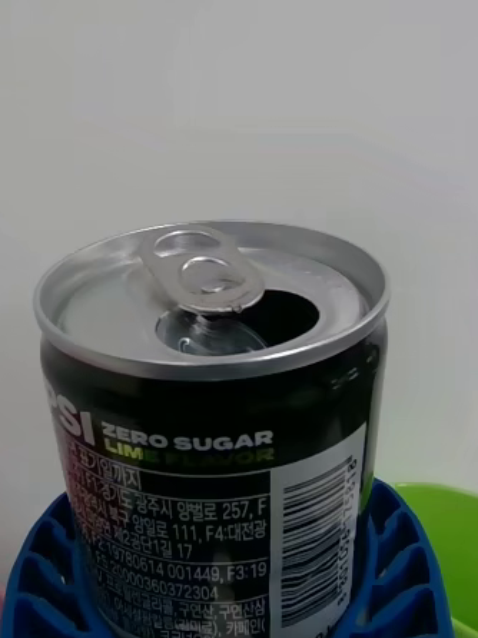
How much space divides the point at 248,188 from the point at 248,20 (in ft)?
0.267

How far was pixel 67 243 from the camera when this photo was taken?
254 millimetres

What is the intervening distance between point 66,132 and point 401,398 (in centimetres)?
28.4

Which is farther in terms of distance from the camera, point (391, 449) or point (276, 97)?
point (391, 449)

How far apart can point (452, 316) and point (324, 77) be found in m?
0.198

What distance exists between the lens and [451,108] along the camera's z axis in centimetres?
35.0

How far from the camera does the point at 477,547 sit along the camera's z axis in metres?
0.417

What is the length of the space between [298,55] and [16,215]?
0.543 ft

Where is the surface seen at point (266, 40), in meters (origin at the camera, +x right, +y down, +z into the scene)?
(0.014, -0.141, 0.279)

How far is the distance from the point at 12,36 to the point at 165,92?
6.9 centimetres

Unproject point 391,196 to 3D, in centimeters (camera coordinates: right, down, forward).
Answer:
(9.4, -7.6, 34.4)

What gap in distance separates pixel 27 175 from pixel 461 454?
0.386 m

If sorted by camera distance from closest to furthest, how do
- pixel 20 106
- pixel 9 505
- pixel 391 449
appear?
1. pixel 20 106
2. pixel 9 505
3. pixel 391 449

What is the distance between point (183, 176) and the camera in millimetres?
273

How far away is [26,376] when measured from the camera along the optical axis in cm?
26.3

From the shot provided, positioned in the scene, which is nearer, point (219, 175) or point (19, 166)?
point (19, 166)

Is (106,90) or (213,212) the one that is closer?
(106,90)

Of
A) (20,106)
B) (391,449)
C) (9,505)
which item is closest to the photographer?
(20,106)

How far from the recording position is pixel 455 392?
16.92 inches

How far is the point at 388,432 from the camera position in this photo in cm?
40.5

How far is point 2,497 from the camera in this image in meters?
0.275

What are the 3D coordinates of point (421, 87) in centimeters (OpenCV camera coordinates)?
(11.0, -14.0, 33.5)

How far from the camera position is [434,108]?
343 mm
